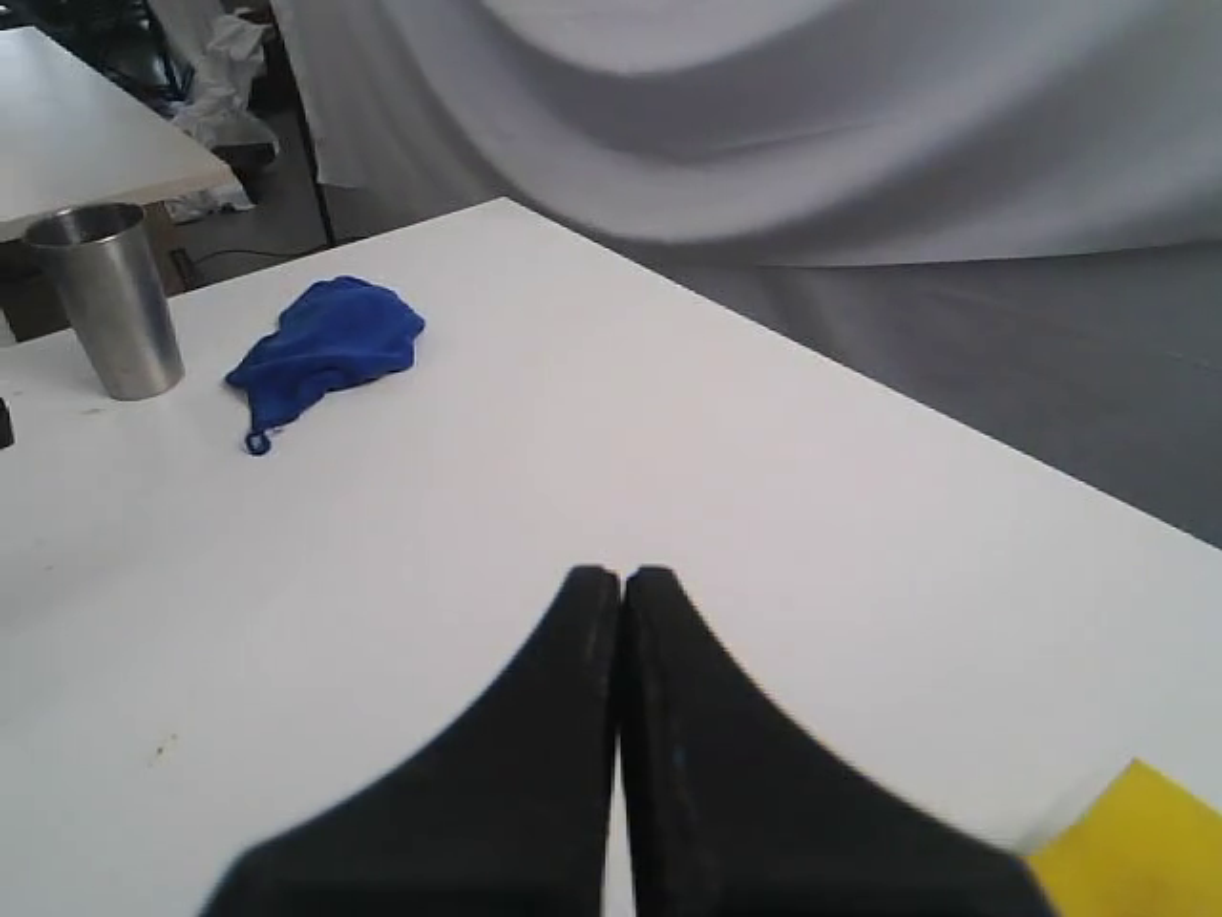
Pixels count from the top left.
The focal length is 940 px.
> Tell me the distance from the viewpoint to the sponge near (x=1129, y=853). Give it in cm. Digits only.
37.5
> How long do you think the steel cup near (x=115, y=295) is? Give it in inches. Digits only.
6.2
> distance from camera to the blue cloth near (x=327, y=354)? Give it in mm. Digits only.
778
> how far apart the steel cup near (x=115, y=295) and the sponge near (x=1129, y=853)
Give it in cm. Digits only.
73.1
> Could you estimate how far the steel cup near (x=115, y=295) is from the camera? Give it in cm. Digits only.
72.6
